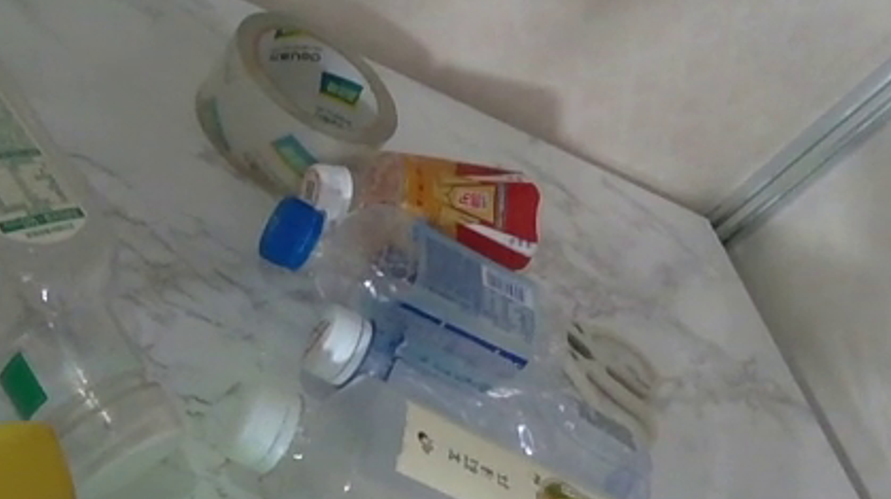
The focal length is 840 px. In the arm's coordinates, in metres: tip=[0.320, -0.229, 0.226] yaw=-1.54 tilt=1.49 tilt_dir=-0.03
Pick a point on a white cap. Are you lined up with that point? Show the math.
White cap: at (341, 342)
Where the gripper would land if it went straight down: below the picture
Gap right in the picture ≈ 0.055 m
Gap up in the picture ≈ 0.191 m
Picture right, in the arm's axes = (cos(yaw), sin(yaw)) = (cos(-1.54), sin(-1.54)) = (0.031, -1.000)
Picture up, in the arm's axes = (-sin(yaw), cos(yaw)) = (1.000, 0.031)
Move = gap right * picture right + gap up * picture up = 0.055 * (0.031, -1.000) + 0.191 * (1.000, 0.031) = (0.193, -0.049) m
Goal = tip + move = (0.320, -0.229) + (0.193, -0.049) = (0.513, -0.278) m
Length of the move = sqrt(0.193^2 + (-0.049)^2) = 0.199 m
Lined up (within 0.02 m)? 0.199 >= 0.02, so no
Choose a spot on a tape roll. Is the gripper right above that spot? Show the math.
Tape roll: at (290, 100)
Where the gripper would land if it went straight down: below the picture
Gap right in the picture ≈ -0.006 m
Gap up in the picture ≈ 0.318 m
Picture right, in the arm's axes = (cos(yaw), sin(yaw)) = (cos(-1.54), sin(-1.54)) = (0.031, -1.000)
Picture up, in the arm's axes = (-sin(yaw), cos(yaw)) = (1.000, 0.031)
Move = gap right * picture right + gap up * picture up = -0.006 * (0.031, -1.000) + 0.318 * (1.000, 0.031) = (0.318, 0.016) m
Goal = tip + move = (0.320, -0.229) + (0.318, 0.016) = (0.638, -0.213) m
Length of the move = sqrt(0.318^2 + 0.016^2) = 0.318 m
Lined up (within 0.02 m)? 0.318 >= 0.02, so no
